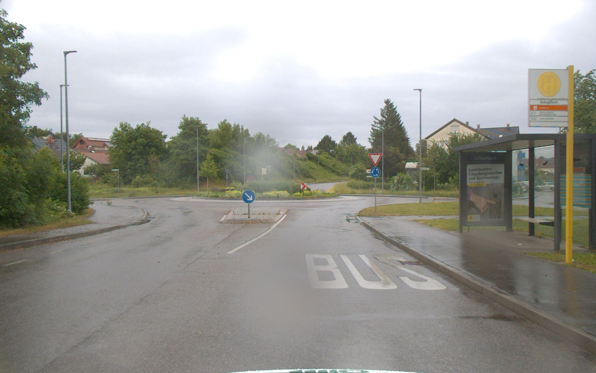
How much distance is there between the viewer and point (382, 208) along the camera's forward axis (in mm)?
31114

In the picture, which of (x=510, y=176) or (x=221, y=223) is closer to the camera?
(x=510, y=176)

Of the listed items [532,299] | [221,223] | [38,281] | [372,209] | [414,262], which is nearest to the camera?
[532,299]

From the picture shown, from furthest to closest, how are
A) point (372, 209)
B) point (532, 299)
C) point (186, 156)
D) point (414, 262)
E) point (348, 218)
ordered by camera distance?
point (186, 156) → point (372, 209) → point (348, 218) → point (414, 262) → point (532, 299)

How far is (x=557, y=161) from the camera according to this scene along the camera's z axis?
11.0 metres

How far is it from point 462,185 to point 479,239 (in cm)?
254

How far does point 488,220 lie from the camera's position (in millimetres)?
15406

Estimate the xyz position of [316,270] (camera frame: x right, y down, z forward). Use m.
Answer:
(0.26, 1.58, 9.60)

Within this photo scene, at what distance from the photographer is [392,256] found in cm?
1154

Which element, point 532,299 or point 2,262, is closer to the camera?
point 532,299

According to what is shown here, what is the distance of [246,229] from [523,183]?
9771 millimetres

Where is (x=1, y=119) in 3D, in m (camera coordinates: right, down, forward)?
(-9.55, -1.92, 15.86)

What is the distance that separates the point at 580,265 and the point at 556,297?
2.65m

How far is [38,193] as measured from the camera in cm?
1897

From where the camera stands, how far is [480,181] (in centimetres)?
1538

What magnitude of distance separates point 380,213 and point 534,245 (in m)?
16.8

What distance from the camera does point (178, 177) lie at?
257 feet

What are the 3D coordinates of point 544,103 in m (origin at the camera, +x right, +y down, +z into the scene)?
(4.39, -1.38, 9.12)

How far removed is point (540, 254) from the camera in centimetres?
1028

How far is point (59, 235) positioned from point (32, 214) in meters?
1.48

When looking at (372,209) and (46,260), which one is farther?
(372,209)

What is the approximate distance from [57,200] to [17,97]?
18.0 ft

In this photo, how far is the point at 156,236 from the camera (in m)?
17.2
